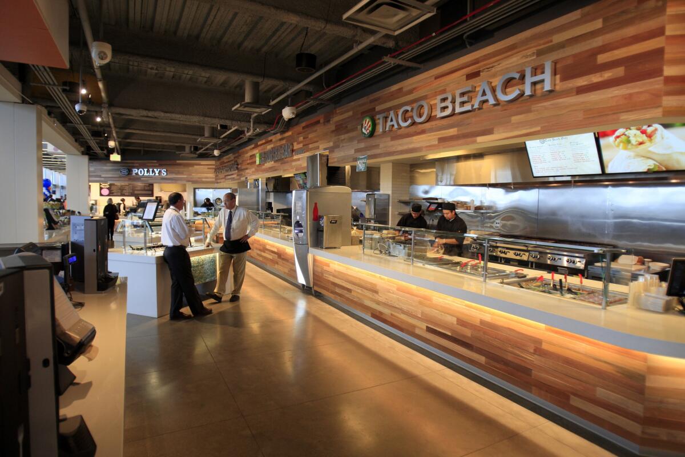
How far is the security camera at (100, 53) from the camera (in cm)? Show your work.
Opposite edges: (101, 41), (101, 66)
Physical size ≈ 27.5 cm
Apparent size = 66 − 41 = 25 px
Focal length ≈ 390 px
Depth = focal length × physical size ÷ apparent size = 390 × 27.5 ÷ 25 = 429.0 cm
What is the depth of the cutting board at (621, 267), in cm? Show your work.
Opposite edges: (594, 264), (644, 269)
Physical size ≈ 37.9 cm
Apparent size = √((644 − 594)² + (269 − 264)²) = 50 px
Depth = focal length × physical size ÷ apparent size = 390 × 37.9 ÷ 50 = 295.6 cm
